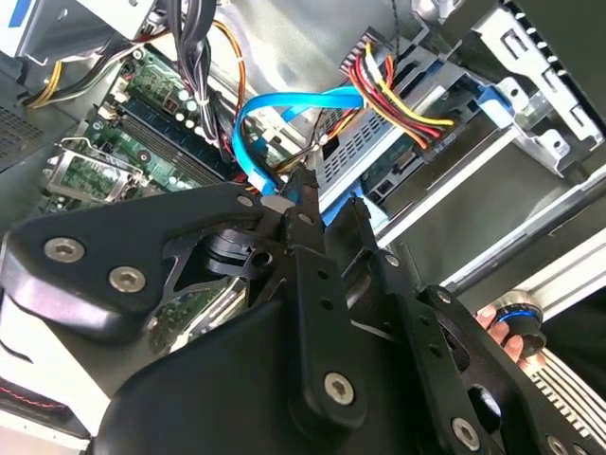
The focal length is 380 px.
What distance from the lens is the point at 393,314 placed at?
9.5 centimetres

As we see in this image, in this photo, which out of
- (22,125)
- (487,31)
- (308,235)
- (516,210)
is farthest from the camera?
(22,125)

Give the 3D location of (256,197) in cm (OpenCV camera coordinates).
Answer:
(-1.4, -0.9, 11.8)

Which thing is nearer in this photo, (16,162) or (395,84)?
(395,84)

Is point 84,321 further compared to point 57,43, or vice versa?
point 57,43

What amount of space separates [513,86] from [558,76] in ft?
0.053

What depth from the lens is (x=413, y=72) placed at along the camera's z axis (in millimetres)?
214

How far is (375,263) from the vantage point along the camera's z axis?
0.119m

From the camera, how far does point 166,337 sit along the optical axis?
1.313 feet

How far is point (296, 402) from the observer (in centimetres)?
6.1

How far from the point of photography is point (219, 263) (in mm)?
105

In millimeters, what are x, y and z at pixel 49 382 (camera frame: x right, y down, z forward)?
(-45, 28, 66)

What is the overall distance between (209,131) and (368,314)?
0.196 metres

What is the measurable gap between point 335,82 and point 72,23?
194 mm

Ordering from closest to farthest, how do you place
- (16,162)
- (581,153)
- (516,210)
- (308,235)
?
(308,235) < (581,153) < (516,210) < (16,162)

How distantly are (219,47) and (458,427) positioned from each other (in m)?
0.295

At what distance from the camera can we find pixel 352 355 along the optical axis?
2.77 inches

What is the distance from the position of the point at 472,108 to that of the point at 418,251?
0.132 meters

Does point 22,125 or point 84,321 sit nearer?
point 84,321

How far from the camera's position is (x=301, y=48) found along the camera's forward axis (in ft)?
0.975

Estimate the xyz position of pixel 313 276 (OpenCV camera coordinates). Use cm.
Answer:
(0.3, 1.2, 8.9)

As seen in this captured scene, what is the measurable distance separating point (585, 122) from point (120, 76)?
30.2cm

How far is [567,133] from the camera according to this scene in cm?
17.0
